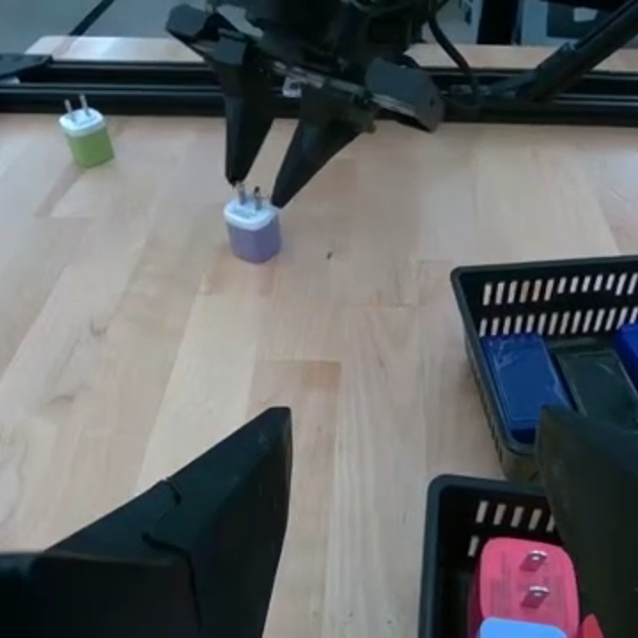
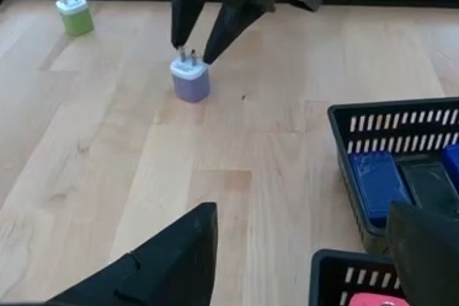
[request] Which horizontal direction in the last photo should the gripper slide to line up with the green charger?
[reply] left
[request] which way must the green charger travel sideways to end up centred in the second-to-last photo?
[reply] right
